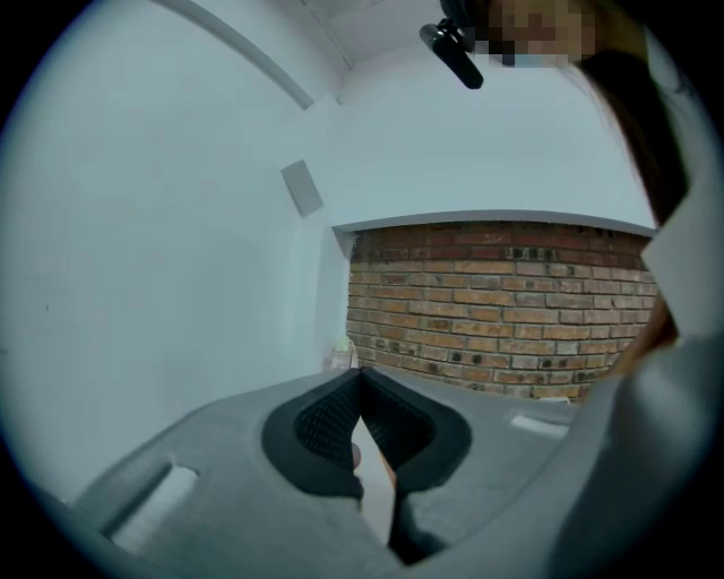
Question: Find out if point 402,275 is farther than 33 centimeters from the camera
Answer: yes

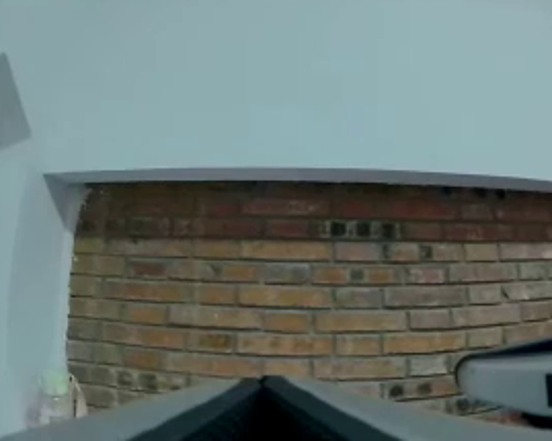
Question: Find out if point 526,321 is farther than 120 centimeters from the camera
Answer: no

